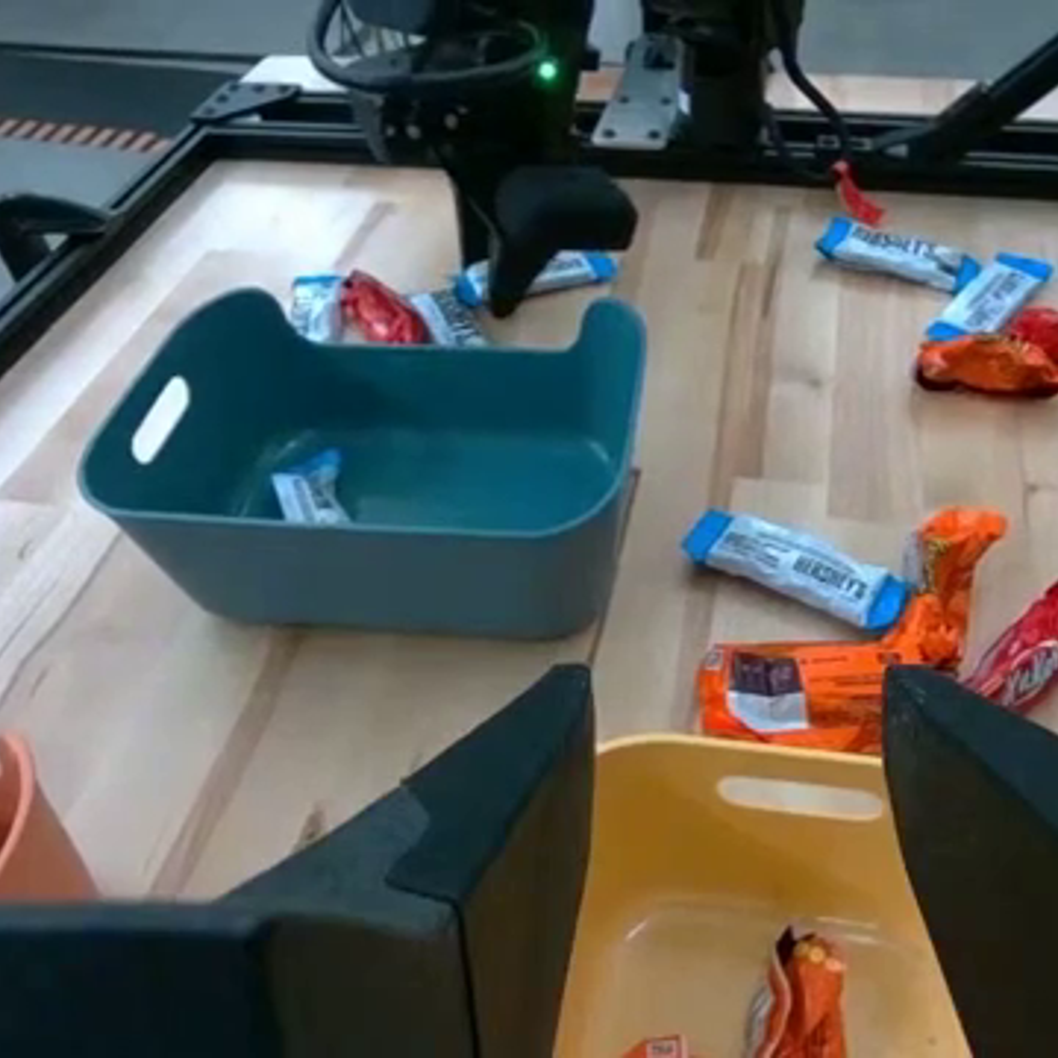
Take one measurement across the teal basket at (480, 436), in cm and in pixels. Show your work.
Real size ≈ 21.4 cm
Edges: (83, 457), (627, 470)
Size in the image = √((627 − 83)² + (470 − 457)²) = 544 px
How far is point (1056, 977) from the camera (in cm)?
6.9
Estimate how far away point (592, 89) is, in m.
0.710
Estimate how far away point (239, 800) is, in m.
0.341
